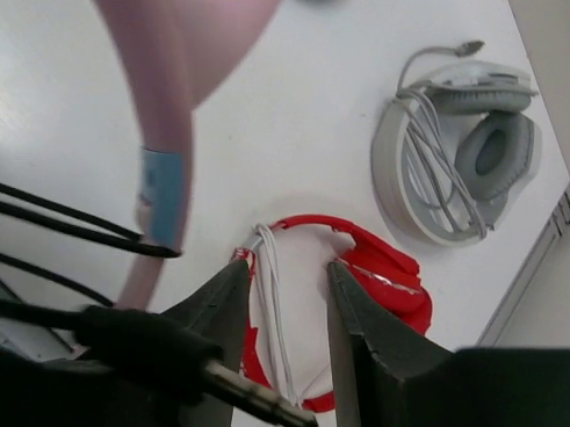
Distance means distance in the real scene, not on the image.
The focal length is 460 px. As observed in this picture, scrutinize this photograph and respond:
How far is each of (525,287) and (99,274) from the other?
640 millimetres

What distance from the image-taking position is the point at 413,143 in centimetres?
49.5

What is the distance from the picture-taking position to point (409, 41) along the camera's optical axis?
516 millimetres

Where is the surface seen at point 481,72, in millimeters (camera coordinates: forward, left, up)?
(463, -204, 147)

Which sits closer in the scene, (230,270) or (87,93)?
(230,270)

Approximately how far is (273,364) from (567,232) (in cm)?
65.5

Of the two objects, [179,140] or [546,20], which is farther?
[546,20]

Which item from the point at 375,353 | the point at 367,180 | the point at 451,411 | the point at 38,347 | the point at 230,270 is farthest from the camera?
the point at 367,180

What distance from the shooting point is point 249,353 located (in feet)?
1.215

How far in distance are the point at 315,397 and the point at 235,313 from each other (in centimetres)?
34.7

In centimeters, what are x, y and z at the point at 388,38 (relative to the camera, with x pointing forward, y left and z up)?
(49.7, -11.4, 19.3)

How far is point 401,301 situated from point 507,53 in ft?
1.463

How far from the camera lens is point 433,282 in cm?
54.6

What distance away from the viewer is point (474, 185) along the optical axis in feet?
1.749

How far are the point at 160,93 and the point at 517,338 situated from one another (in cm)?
72.8

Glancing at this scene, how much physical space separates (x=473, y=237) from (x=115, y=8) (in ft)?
1.572

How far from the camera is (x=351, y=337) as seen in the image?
0.277 ft

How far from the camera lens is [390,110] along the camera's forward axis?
473 millimetres

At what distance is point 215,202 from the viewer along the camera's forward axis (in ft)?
1.252

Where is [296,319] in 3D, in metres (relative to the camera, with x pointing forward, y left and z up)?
(0.429, -0.011, -0.100)

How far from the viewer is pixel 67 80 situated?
1.045 ft

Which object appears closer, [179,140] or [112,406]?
[112,406]

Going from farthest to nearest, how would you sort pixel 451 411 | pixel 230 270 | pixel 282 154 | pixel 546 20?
pixel 546 20, pixel 282 154, pixel 230 270, pixel 451 411
